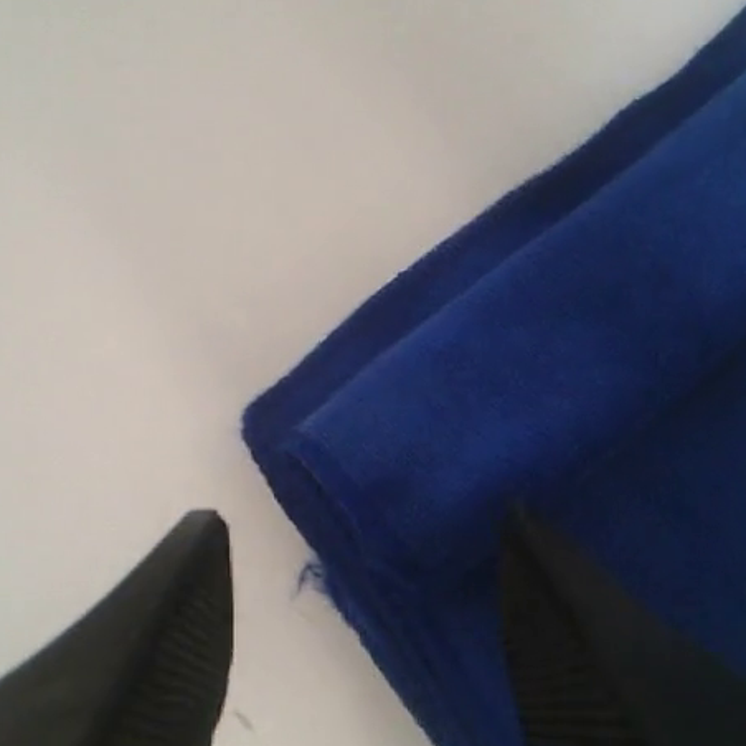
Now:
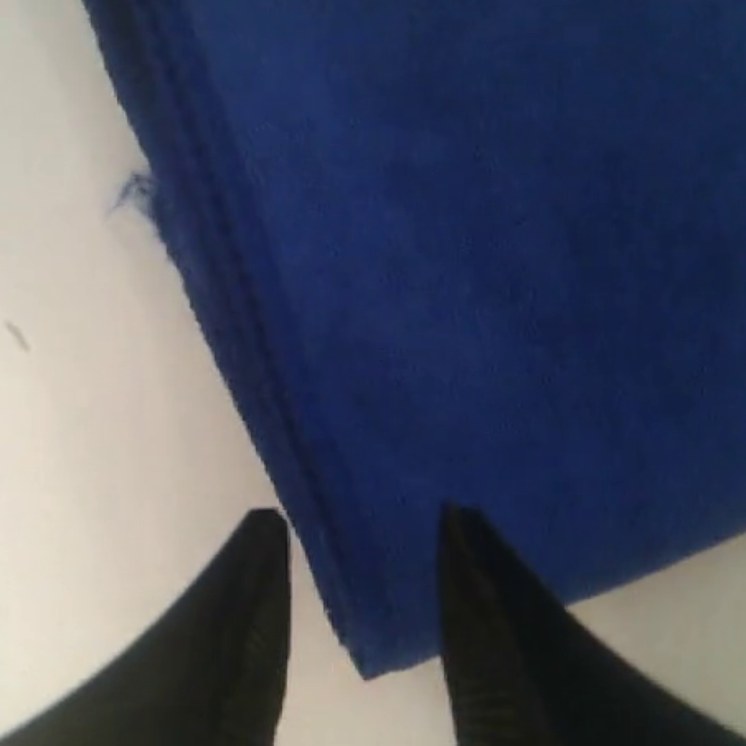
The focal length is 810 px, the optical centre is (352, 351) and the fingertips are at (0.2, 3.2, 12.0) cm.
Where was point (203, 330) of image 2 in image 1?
[387, 677]
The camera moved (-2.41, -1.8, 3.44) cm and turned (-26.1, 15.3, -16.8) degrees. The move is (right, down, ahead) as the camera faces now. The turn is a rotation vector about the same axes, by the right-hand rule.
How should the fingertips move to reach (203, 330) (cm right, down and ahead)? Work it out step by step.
Same point in image 1: (387, 677)
Lens distortion: small
Corrected for the turn = (387, 677) rotated by (26.1, -15.3, 16.8) degrees = (132, 264)
Shift in x = 132 - 203 = -71 px
Pixels from centre = 132 - 352 = -220 px
Depth = (focal length · move right - pixels from centre · move ahead) / shift = (810 · (-2.41) - (-220) · 3.44) / (-71) = (-1952.1 - (-756.8)) / (-71) = -1195.3 / (-71) = 16.8 cm
Right of the camera = (x - centre x) · depth / focal length = (203 - 352) · 16.8 / 810 = -3.1 cm
Down from the camera = (y - centre y) · depth / focal length = (330 - 351) · 16.8 / 810 = -0.4 cm
From the fingertips = (right, down, depth) - fingertips = (-3.1, -0.4, 16.8) - (0.2, 3.2, 12.0) = (-3.3, -3.6, 4.8) cm
Between the fingers? no
